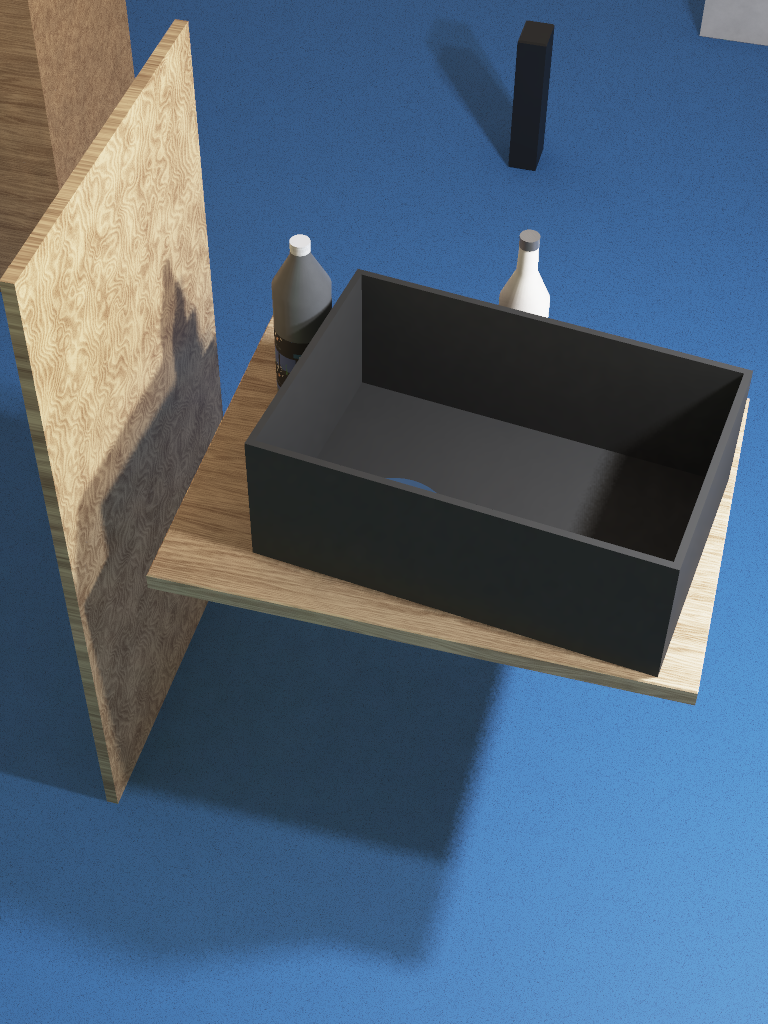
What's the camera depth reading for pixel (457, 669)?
3.03 m
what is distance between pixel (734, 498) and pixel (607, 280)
0.71 m
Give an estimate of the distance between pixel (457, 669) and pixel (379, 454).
0.64 m
